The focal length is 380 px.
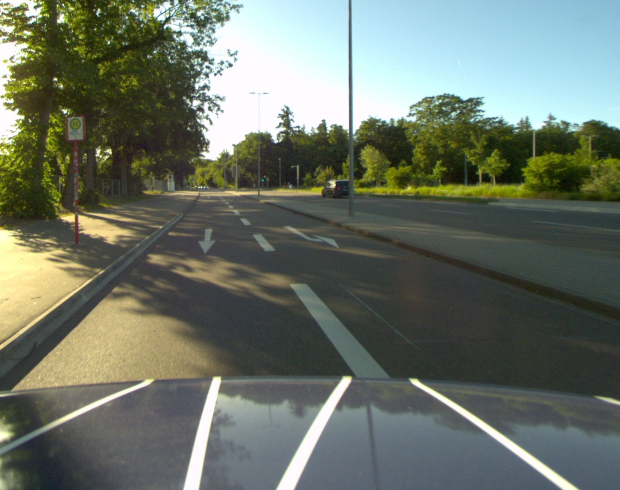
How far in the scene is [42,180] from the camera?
13.6 meters

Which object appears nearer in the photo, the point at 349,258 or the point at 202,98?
the point at 349,258

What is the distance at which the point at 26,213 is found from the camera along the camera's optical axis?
42.4 feet

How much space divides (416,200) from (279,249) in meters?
21.2

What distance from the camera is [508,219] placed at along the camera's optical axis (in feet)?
54.7

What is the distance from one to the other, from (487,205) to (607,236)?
39.0ft

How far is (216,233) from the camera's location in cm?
1287

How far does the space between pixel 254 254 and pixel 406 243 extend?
3.63 metres

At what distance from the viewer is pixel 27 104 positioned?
1259 centimetres

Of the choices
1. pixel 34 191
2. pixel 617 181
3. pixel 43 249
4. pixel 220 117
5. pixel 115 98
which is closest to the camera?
pixel 43 249

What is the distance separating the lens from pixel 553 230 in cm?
1354

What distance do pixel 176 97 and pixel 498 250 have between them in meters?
27.2

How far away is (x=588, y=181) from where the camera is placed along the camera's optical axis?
2866 cm

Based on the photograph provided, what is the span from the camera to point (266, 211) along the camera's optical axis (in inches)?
889

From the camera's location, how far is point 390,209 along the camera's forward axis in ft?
72.7

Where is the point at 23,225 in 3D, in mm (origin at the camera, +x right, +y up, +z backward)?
(-10508, 544, -12184)

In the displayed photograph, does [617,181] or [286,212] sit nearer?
[286,212]

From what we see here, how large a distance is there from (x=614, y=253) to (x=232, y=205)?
21.7m

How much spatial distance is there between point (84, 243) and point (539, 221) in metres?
15.1

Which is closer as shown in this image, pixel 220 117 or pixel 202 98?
pixel 202 98

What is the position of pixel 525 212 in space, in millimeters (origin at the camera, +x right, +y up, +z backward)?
(8964, 1596, -19552)

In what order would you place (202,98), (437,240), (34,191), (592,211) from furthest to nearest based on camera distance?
(202,98), (592,211), (34,191), (437,240)

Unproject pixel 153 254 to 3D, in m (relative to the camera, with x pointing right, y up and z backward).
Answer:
(-3.86, -0.30, -8.96)
